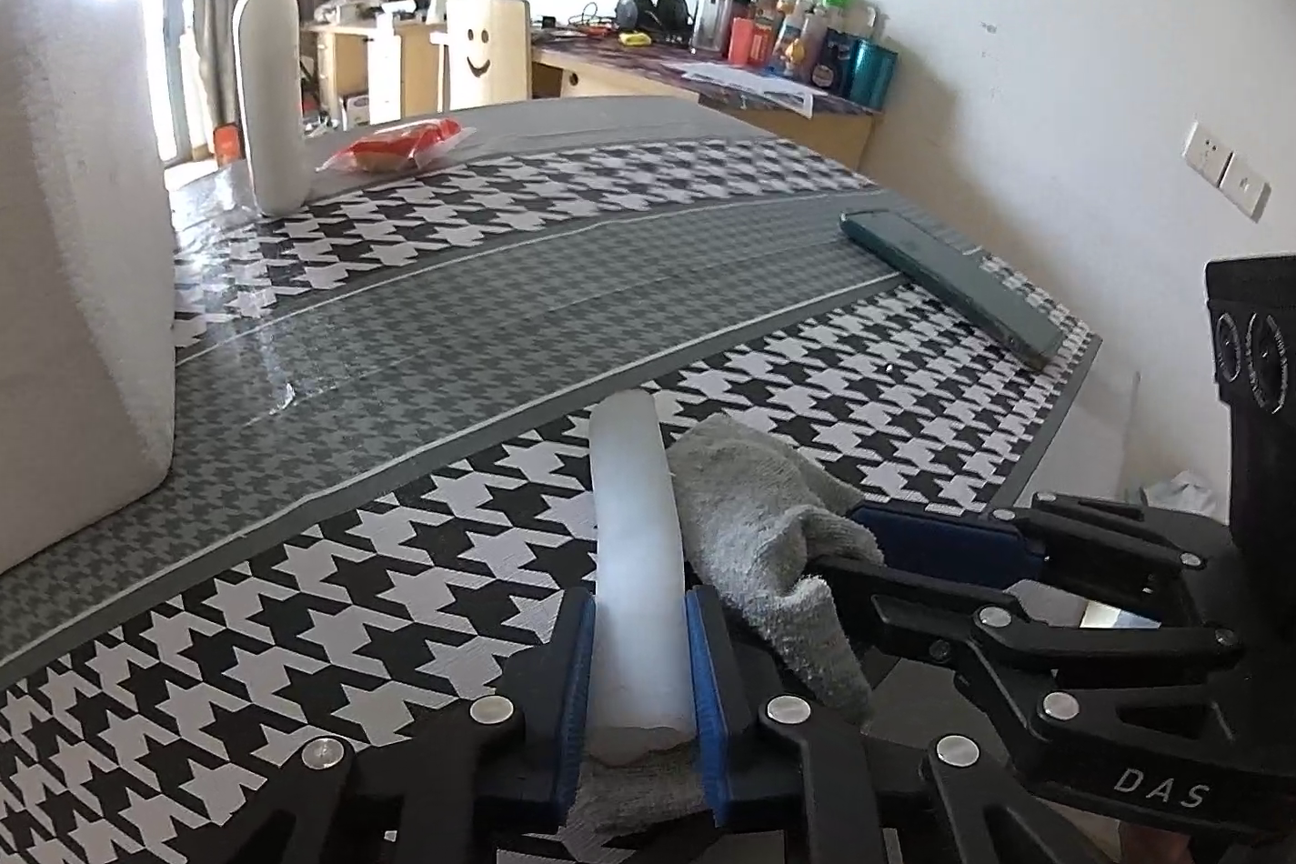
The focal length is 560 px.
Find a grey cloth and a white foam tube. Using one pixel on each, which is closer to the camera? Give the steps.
Grey cloth: at (757, 508), depth ≈ 12.9 cm
White foam tube: at (640, 701), depth ≈ 9.8 cm
Depths: 9.8 < 12.9
Answer: white foam tube
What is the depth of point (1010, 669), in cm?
8.3
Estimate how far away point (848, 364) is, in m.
0.229
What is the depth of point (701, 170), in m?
0.378
